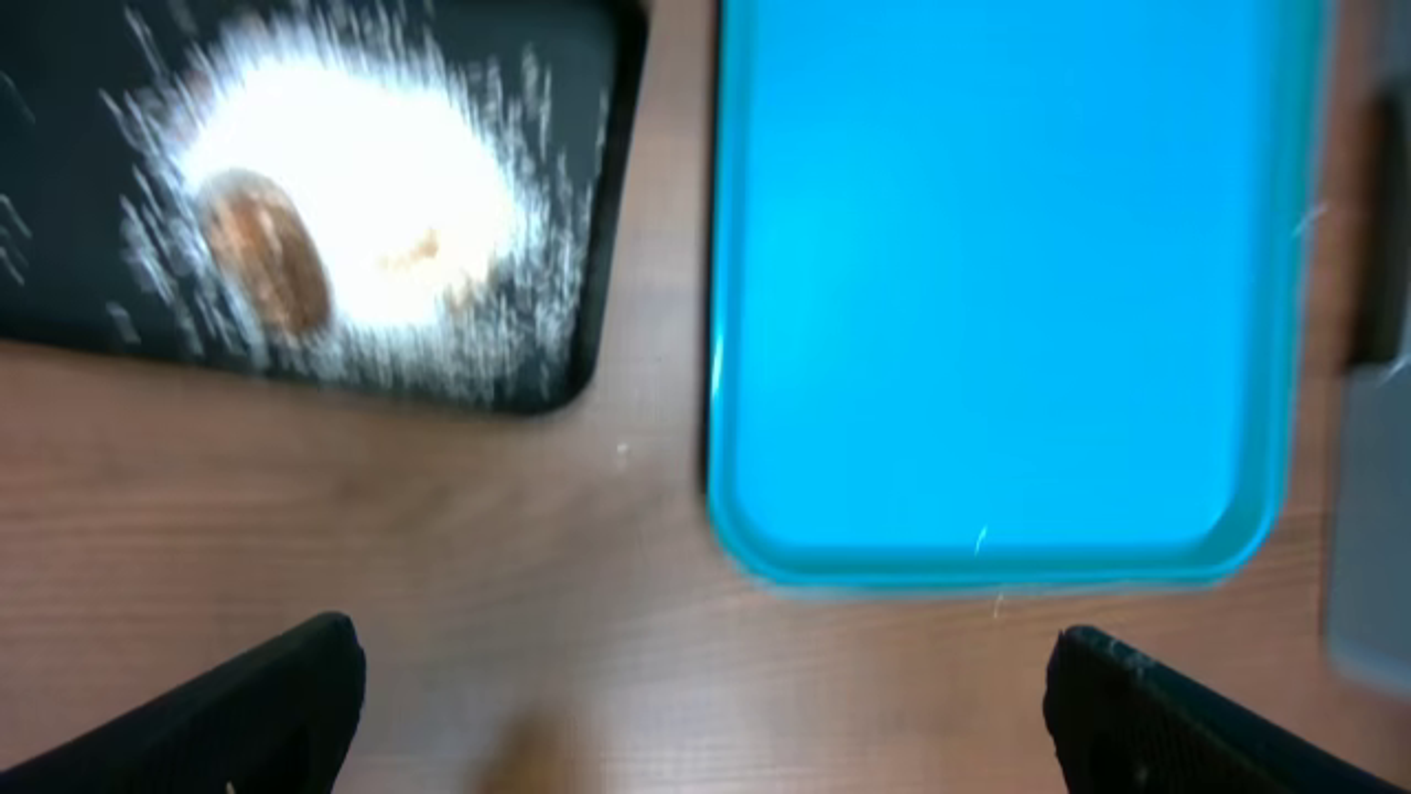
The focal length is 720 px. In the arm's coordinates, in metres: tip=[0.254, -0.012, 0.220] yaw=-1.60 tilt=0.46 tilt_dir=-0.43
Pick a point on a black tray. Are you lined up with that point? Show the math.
Black tray: at (115, 285)
Going straight down, the gripper lands at: (607, 457)
Error right in the picture ≈ -0.190 m
Error up in the picture ≈ 0.069 m
Picture right, in the arm's axes = (cos(yaw), sin(yaw)) = (cos(-1.60), sin(-1.60)) = (-0.029, -1.000)
Picture up, in the arm's axes = (-sin(yaw), cos(yaw)) = (1.000, -0.029)
Move = error right * picture right + error up * picture up = -0.190 * (-0.029, -1.000) + 0.069 * (1.000, -0.029) = (0.075, 0.188) m
New position = tip + move = (0.254, -0.012) + (0.075, 0.188) = (0.329, 0.176) m
Distance to move = sqrt(0.075^2 + 0.188^2) = 0.202 m
Lined up (within 0.02 m)? 0.202 >= 0.02, so no
